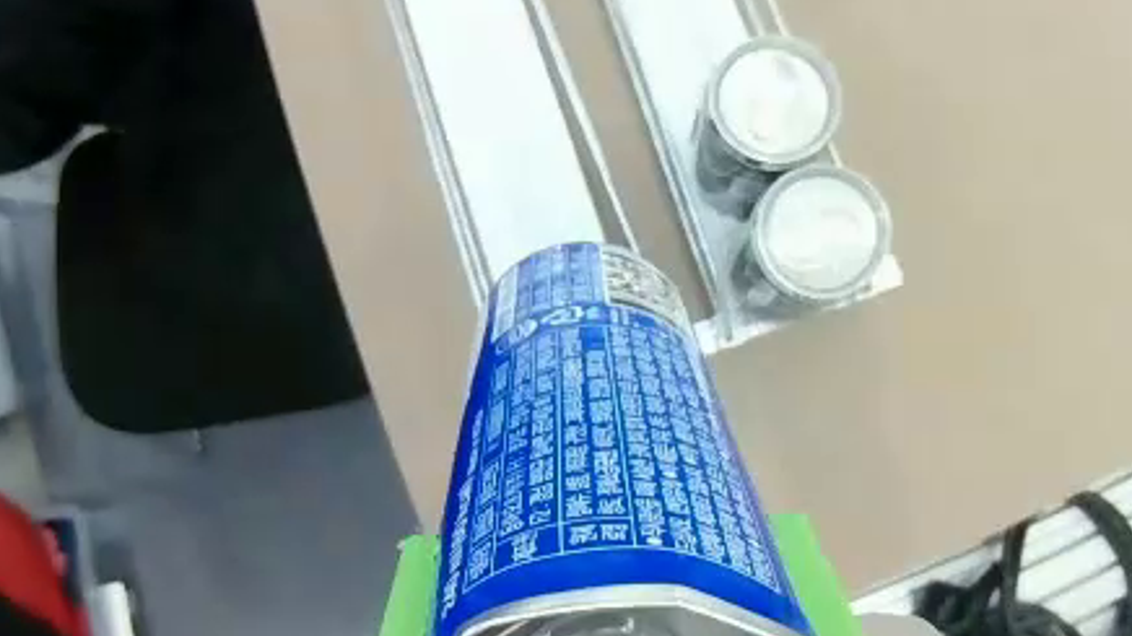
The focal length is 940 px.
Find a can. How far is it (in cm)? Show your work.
Position in the image: (769, 110)
Edge pixels: (711, 72), (801, 162)
Size in pixels = √((801 - 711)² + (162 - 72)²) = 127 px
True size ≈ 5.2 cm
Depth = focal length · true size / size in pixels = 940 · 5.2 / 127 = 38.5 cm
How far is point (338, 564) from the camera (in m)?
1.412
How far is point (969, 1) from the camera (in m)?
0.513
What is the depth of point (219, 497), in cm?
143.3
